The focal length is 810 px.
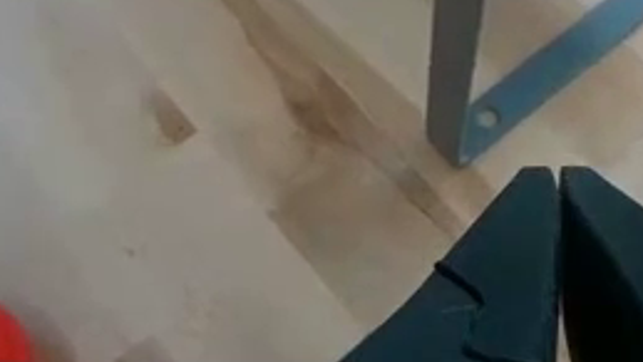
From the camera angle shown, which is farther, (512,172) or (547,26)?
(547,26)

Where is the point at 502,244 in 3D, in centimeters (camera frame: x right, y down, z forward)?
(1.8, 0.6, 8.0)

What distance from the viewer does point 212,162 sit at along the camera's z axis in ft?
0.873

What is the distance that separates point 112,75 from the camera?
0.920ft

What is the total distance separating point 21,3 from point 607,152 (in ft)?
0.666

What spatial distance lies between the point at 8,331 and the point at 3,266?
0.036 m

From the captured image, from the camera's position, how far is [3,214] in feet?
0.868

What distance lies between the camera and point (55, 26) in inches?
11.37

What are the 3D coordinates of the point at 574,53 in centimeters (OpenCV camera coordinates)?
(8.8, -4.4, 26.9)

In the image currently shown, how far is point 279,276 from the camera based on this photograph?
250 mm

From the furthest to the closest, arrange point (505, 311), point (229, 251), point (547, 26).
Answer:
point (547, 26) > point (229, 251) > point (505, 311)

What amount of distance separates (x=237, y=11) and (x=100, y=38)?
45 millimetres

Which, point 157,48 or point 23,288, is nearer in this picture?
point 23,288

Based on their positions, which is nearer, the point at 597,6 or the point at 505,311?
the point at 505,311

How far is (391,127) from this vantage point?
265 mm

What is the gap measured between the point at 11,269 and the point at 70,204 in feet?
0.076

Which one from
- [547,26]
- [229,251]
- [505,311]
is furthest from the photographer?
[547,26]

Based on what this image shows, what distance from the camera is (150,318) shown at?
249 millimetres

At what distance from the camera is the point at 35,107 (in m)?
0.278

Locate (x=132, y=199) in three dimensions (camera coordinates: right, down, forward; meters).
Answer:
(-0.055, 0.005, 0.263)

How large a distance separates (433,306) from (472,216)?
18.6 cm

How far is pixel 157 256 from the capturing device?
0.840 ft

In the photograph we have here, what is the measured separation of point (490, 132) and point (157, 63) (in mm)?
112
